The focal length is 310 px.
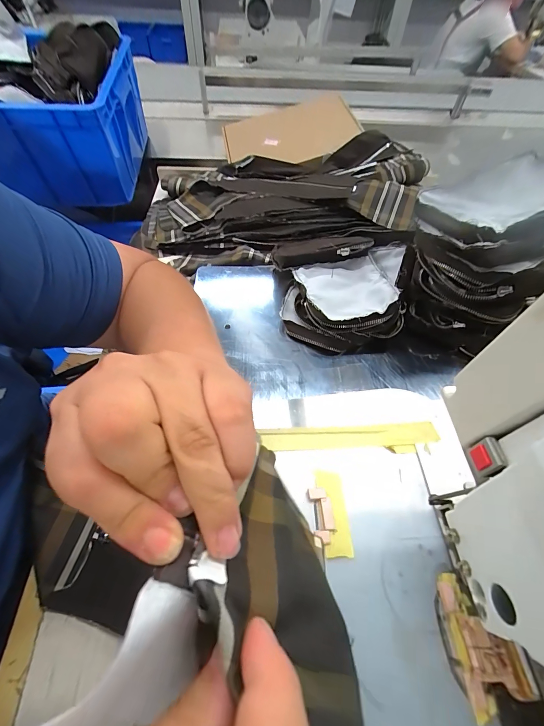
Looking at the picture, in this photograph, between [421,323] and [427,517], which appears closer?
[427,517]

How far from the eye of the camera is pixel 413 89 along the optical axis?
33.07 inches

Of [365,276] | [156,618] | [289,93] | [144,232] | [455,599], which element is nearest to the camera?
[156,618]

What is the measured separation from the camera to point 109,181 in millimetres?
676

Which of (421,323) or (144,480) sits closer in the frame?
(144,480)

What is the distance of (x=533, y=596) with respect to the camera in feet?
0.49

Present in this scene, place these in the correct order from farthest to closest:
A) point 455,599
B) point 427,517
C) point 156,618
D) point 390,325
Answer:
point 390,325 > point 427,517 > point 455,599 > point 156,618

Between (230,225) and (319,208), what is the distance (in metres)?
0.15

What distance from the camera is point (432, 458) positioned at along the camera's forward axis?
322 mm

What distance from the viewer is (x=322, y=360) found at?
1.287ft

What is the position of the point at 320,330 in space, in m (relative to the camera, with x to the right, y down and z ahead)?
(0.062, -0.042, 0.394)

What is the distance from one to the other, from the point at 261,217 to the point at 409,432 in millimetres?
408

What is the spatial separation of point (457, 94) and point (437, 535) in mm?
1114

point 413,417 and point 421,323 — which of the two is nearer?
point 413,417

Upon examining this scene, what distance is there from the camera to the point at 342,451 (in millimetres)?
321

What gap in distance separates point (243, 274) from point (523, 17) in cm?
229.0

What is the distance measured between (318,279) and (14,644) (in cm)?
46.2

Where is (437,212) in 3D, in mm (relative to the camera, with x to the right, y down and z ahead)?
(180, -164, 336)

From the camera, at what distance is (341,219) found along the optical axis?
52.8 centimetres

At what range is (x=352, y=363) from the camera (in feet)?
1.28

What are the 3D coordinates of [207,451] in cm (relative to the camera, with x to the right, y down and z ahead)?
(-2.5, 3.4, 11.8)

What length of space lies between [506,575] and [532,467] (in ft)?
0.23

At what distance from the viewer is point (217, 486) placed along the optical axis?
0.12 meters
